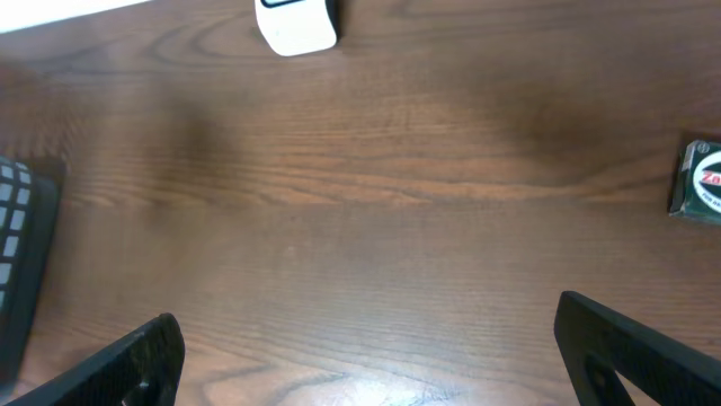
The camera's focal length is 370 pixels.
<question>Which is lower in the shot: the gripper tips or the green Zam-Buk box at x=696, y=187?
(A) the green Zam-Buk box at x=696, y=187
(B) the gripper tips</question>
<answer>(B)</answer>
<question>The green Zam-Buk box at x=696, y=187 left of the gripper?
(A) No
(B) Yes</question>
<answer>(A)</answer>
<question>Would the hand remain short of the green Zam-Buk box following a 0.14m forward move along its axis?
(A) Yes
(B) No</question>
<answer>(A)</answer>
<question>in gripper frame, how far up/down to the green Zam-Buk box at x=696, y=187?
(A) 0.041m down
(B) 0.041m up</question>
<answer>(A)</answer>
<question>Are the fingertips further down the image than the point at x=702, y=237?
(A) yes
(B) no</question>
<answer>(A)</answer>
